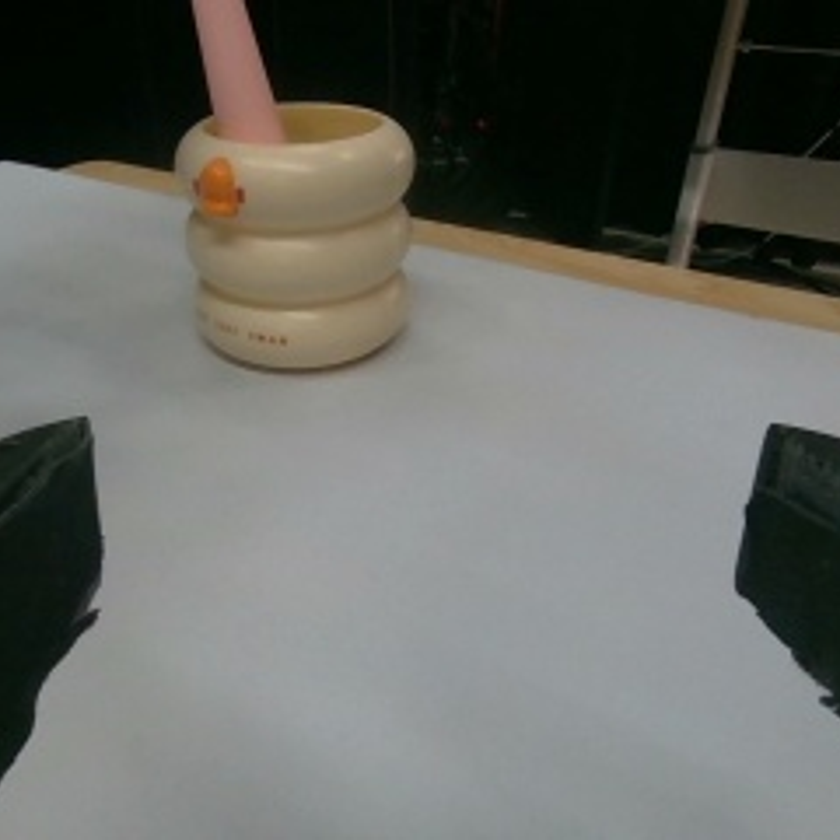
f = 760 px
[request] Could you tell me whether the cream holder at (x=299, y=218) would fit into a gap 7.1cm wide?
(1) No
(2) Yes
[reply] 1
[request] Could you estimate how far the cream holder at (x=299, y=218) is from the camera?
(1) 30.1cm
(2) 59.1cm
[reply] 1
